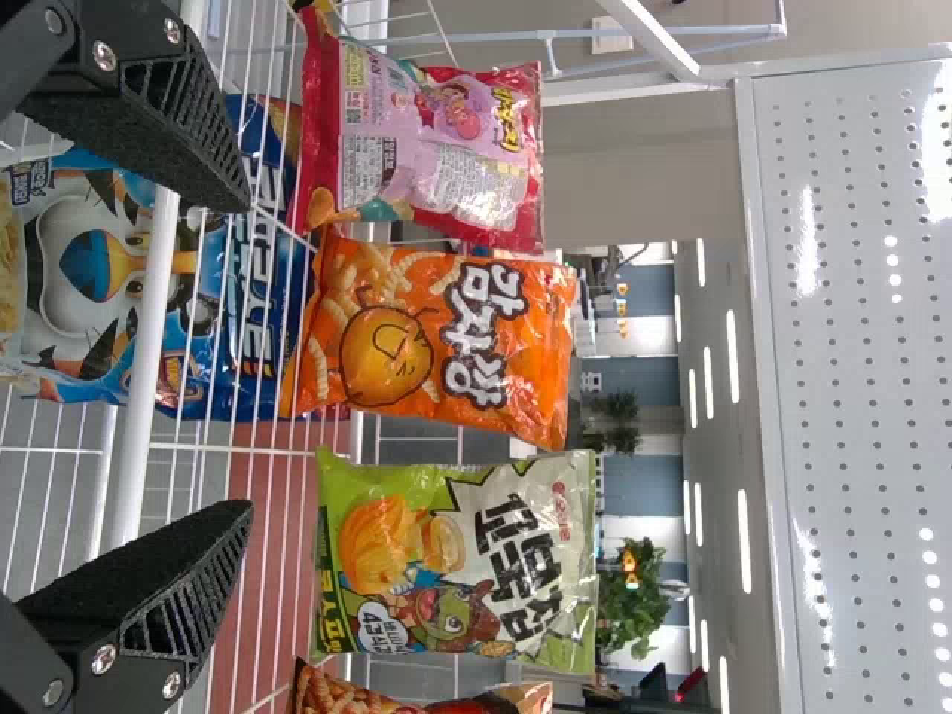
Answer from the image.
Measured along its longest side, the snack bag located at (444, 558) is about 8 inches.
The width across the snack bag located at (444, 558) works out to 5 inches.
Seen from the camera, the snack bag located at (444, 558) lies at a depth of 17 inches.
